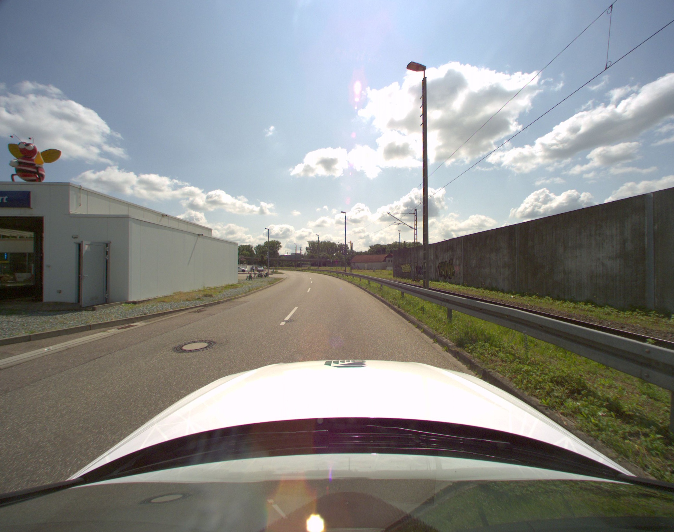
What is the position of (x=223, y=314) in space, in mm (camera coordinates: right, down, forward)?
(-4021, 1661, 8555)

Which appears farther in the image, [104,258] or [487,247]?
[487,247]

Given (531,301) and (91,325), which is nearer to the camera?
(91,325)

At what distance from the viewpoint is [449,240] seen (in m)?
23.1

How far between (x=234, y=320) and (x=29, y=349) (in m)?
3.87

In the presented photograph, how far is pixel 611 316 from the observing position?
807 cm

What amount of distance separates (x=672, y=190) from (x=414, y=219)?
19402mm

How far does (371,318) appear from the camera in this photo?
7.25m

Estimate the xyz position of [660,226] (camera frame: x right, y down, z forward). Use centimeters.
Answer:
(1041, -122, 824)

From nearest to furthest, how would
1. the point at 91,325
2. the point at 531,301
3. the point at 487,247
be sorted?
the point at 91,325 → the point at 531,301 → the point at 487,247

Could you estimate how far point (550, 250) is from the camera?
12399 mm

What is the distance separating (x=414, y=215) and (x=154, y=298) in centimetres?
2366

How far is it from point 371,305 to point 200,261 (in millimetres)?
10880

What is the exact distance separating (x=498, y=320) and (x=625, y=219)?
9736 millimetres

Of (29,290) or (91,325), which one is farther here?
(29,290)

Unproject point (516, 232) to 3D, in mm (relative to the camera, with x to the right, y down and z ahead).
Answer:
(10185, -1830, 14693)

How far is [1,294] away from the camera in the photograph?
11474 mm

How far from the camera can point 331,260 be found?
4594 cm

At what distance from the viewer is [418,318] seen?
6.46 meters

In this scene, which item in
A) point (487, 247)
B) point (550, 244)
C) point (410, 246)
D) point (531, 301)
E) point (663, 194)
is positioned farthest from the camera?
point (410, 246)

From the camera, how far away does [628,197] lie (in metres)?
9.12

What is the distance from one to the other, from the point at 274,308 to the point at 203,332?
11.6ft

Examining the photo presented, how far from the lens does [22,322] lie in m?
6.47
